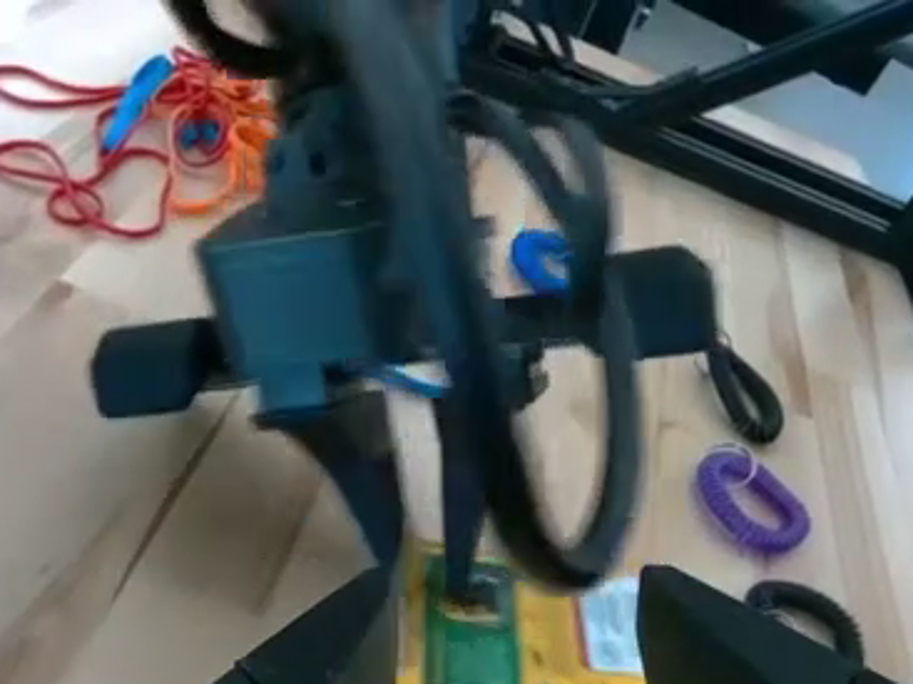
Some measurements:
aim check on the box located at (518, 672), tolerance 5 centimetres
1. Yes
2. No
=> 2. No
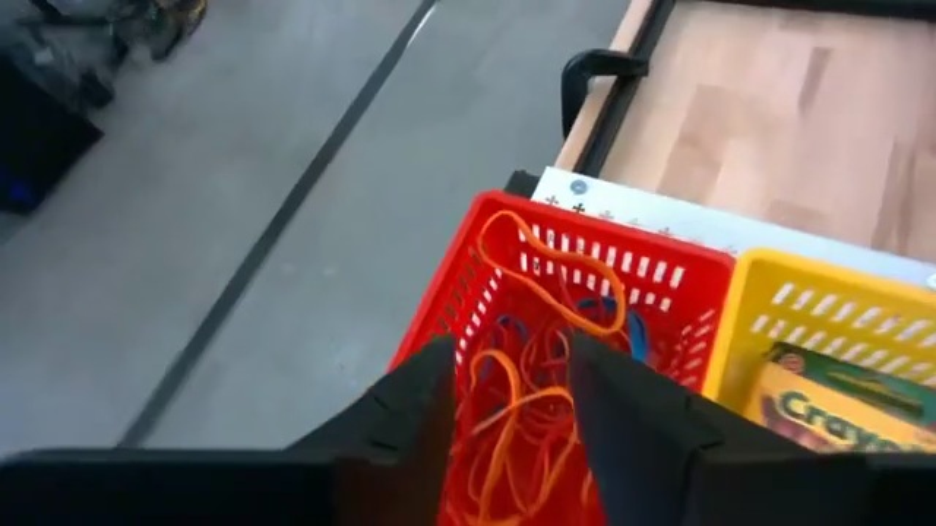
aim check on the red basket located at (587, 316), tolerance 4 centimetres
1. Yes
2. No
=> 2. No
